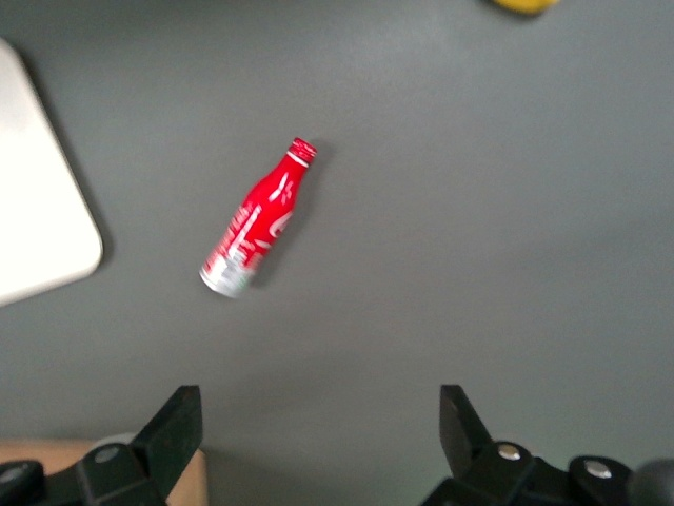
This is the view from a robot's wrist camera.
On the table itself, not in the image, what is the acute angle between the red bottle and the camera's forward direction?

39°

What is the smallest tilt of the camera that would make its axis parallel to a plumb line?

12°

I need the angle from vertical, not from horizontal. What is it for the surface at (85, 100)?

90°

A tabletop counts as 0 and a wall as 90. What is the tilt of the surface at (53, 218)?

2°

